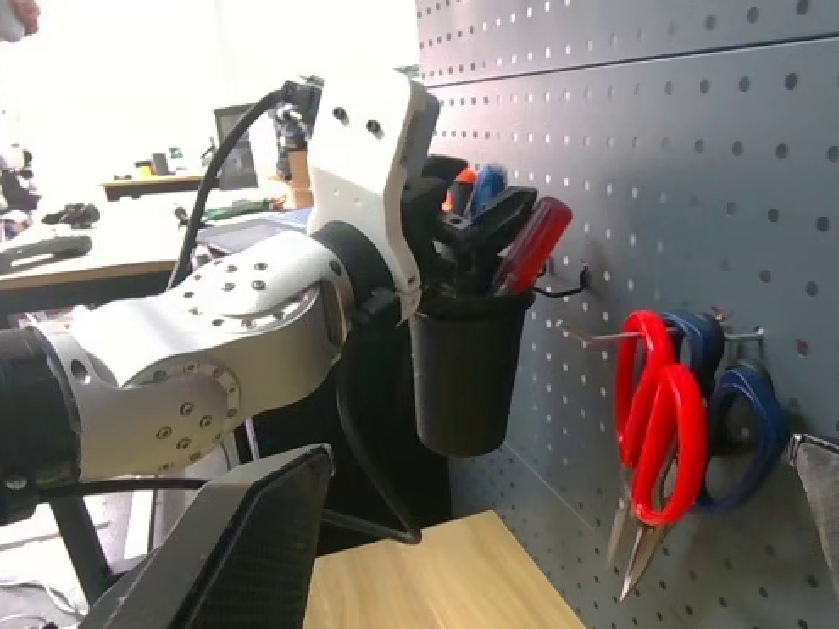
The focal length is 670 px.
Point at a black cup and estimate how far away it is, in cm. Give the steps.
Location: (473, 414)
Endpoints: (414, 380), (515, 373)
Size in the image = √((515 - 414)² + (380 - 373)²) = 101 px
Physical size ≈ 6.1 cm
Distance from the camera = focal length × physical size / size in the image = 670 × 6.1 / 101 = 40.5 cm
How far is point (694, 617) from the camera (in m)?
0.373
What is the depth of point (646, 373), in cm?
28.8
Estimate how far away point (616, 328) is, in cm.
38.2
